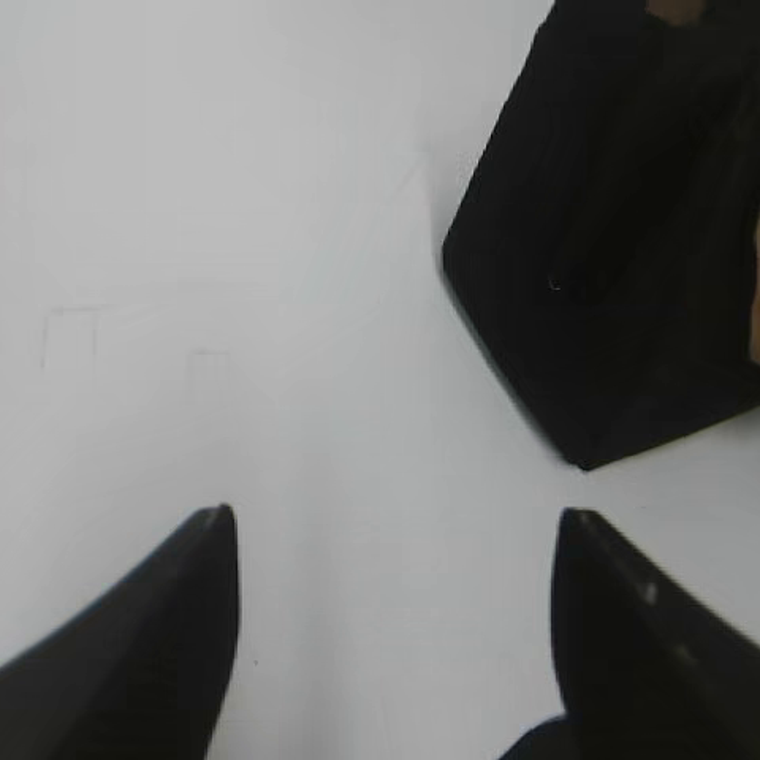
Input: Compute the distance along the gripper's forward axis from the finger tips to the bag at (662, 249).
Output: That'd be 0.216 m.
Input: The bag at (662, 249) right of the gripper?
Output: Yes.
